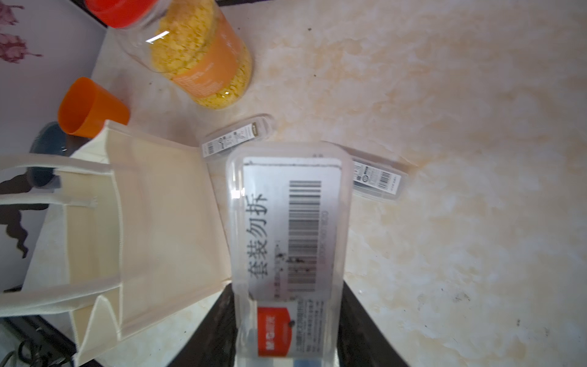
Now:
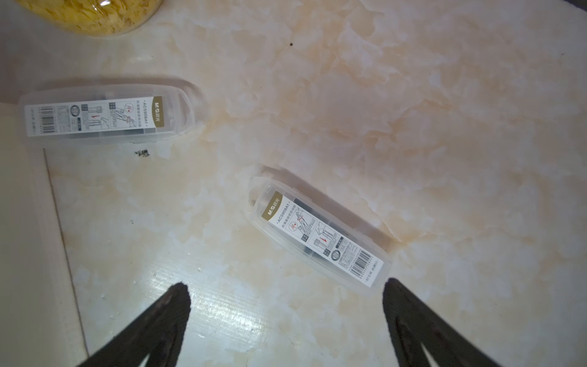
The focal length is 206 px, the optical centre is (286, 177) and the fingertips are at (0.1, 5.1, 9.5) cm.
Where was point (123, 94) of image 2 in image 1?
[238, 126]
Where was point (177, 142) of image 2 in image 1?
[265, 143]
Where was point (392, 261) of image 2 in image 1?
[413, 179]
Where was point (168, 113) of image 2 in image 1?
[259, 129]
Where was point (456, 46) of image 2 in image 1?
[422, 33]
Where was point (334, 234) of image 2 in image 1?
[361, 166]
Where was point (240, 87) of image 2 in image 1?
[291, 106]
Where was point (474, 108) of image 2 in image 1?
[449, 63]
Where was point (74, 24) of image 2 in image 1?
[218, 104]
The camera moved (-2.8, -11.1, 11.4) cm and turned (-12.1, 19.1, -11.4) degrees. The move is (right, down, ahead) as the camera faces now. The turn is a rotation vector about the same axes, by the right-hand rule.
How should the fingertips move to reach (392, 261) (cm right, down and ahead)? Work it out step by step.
In image 1: (413, 179)
Lens distortion: small
With the camera's turn undone = (413, 179) rotated by (12.1, -19.1, 11.4) degrees = (334, 153)
Disparity in y = 153 - 261 = -108 px
Pixels from centre = 153 - 177 = -24 px
Depth = (focal length * move down - pixels from centre * move ahead) / disparity = (206 * (-11.1) - (-24) * 11.4) / (-108) = (-2286.6 - (-273.6)) / (-108) = -2013 / (-108) = 18.6 cm
Right of the camera ≈ 9.5 cm
Down from the camera ≈ 7.1 cm
Offset = (right, down, depth) - fingertips = (9.5, 7.1, 18.6) - (0.1, 5.1, 9.5) = (9.4, 2.0, 9.1) cm
Between the fingers? no
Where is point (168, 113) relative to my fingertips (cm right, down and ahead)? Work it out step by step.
In image 1: (259, 129)
Lens distortion: small
With the camera's turn undone = (259, 129) rotated by (12.1, -19.1, 11.4) degrees = (195, 59)
Disparity in y = 59 - 113 = -54 px
Pixels from centre = 59 - 177 = -118 px
Depth = (focal length * move down - pixels from centre * move ahead) / disparity = (206 * (-11.1) - (-118) * 11.4) / (-54) = (-2286.6 - (-1345.2)) / (-54) = -941.4 / (-54) = 17.4 cm
Right of the camera ≈ -9.9 cm
Down from the camera ≈ -5.1 cm
Offset = (right, down, depth) - fingertips = (-9.9, -5.1, 17.4) - (0.1, 5.1, 9.5) = (-10.0, -10.2, 7.9) cm
Between the fingers? no
